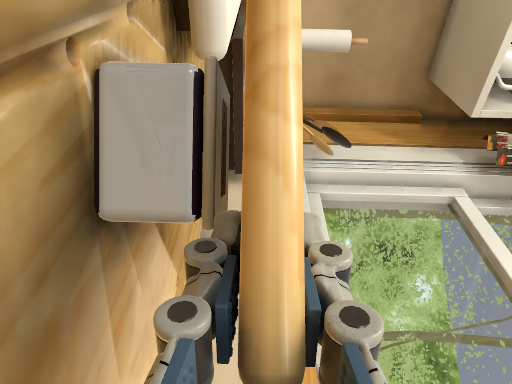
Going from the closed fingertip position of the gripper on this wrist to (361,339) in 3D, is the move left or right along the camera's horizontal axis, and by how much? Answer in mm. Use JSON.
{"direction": "right", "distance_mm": 21}

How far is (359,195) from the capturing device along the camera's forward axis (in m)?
0.90

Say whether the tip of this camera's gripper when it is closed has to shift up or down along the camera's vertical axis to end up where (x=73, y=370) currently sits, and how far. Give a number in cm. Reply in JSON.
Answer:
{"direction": "down", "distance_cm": 7.8}

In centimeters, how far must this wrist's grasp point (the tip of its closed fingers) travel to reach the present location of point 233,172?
76.2

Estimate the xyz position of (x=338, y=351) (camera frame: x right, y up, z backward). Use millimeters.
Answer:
(21, -40, -88)

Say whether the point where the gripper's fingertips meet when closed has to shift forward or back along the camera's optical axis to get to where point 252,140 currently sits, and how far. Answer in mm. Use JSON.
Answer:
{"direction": "back", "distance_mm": 38}

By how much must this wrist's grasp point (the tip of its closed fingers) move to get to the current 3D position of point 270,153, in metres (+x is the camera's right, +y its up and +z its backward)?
(0.000, 0.036, 0.041)

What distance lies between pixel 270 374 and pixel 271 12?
0.10 metres

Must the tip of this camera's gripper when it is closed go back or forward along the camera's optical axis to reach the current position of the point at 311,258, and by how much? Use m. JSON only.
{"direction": "back", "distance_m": 0.019}

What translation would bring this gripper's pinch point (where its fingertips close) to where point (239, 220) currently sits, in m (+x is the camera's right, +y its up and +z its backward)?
(-0.011, 0.014, -0.004)

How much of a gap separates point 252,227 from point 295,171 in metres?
0.02

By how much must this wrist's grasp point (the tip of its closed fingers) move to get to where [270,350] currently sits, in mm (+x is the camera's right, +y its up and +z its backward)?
(-1, -13, 51)

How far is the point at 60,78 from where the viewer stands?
183 mm

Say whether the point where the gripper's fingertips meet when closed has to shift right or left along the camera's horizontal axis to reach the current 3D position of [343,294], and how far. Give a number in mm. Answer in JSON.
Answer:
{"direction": "right", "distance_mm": 22}

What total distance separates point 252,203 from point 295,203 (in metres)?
0.01

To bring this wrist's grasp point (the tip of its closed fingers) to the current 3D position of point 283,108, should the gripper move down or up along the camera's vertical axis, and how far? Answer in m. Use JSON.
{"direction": "up", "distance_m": 0.049}

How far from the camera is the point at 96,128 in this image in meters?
0.22

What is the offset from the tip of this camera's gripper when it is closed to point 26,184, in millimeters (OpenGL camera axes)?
(-107, 29, -20)

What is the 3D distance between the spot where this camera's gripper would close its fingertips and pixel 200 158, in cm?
10.2

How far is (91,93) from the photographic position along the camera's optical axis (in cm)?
21.7
